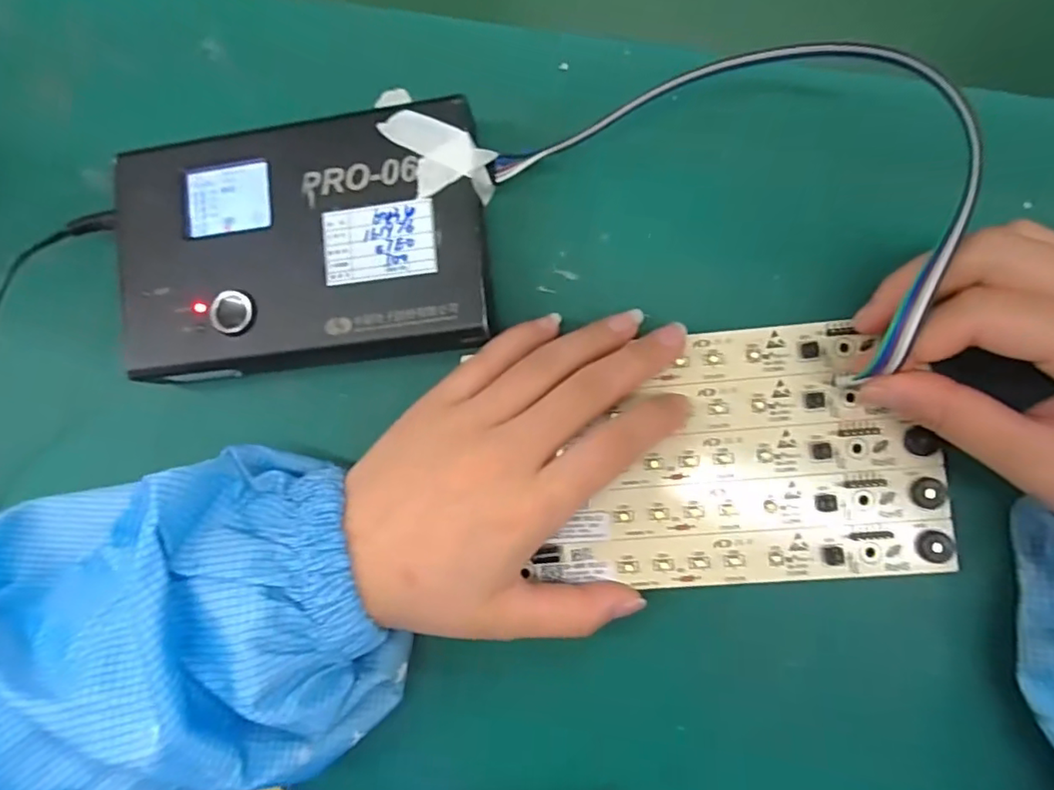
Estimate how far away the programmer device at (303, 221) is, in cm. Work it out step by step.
Opposite edges: (118, 264), (484, 219)
Physical span ≈ 15.6 cm
Span in the image = √((484 - 118)² + (264 - 219)²) = 369 px
Focal length ≈ 580 px
Depth = focal length × physical span / span in the image = 580 × 15.6 / 369 = 24.5 cm
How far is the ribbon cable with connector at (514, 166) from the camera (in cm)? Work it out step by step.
Opposite edges: (496, 155), (899, 369)
Physical span ≈ 17.1 cm
Span in the image = √((899 - 496)² + (369 - 155)²) = 456 px
Depth = focal length × physical span / span in the image = 580 × 17.1 / 456 = 21.8 cm
